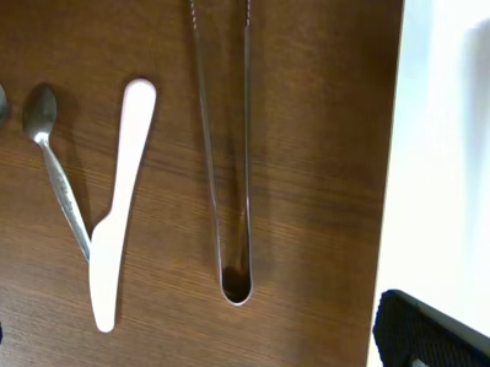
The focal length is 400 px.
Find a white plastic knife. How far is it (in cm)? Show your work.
Pixel: (108, 235)
Edge pixels: (95, 319), (140, 79)
Apparent size = sqrt((140 - 95)^2 + (319 - 79)^2) = 244 px
Real size ≈ 17.0 cm
Depth = focal length * real size / apparent size = 400 * 17.0 / 244 = 27.9 cm
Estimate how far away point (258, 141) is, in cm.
27.3
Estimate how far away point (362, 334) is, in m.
0.264
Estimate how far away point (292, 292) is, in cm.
26.8
